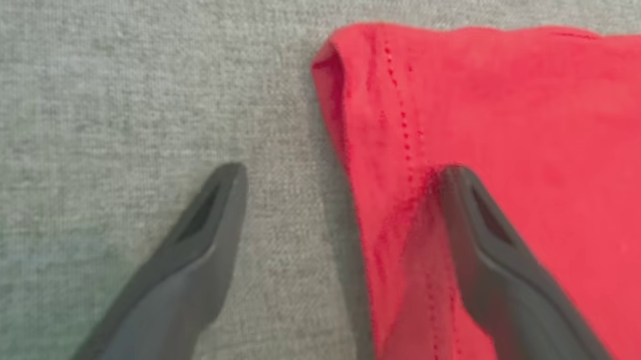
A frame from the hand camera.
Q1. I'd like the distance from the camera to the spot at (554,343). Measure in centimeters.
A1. Approximately 6.7 cm.

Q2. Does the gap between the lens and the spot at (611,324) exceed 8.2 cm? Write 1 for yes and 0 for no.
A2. 1

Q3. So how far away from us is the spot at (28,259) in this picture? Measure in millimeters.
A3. 78 mm.

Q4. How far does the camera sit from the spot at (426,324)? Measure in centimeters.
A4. Estimated at 10.0 cm.

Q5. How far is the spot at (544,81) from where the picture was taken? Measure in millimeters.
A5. Around 121 mm.

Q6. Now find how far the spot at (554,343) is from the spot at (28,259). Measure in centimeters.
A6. I get 8.0 cm.

